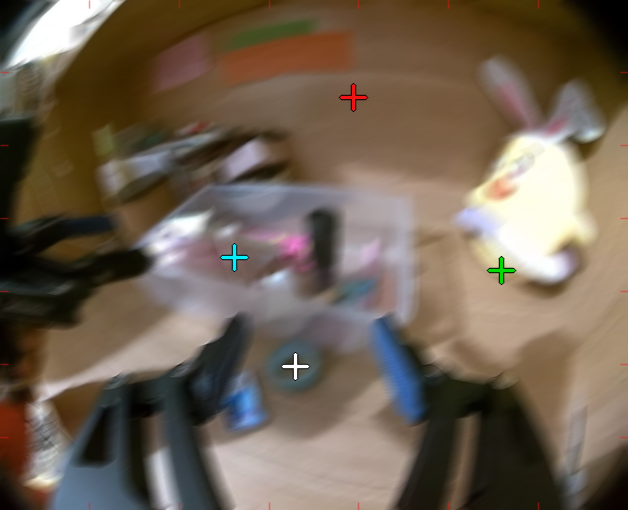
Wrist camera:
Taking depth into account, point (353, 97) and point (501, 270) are 0.291 metres apart.
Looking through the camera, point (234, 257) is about 0.198 metres away.
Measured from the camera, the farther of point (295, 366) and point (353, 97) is point (353, 97).
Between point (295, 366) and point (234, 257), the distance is 0.104 metres.
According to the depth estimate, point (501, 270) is 0.212 metres from the camera.
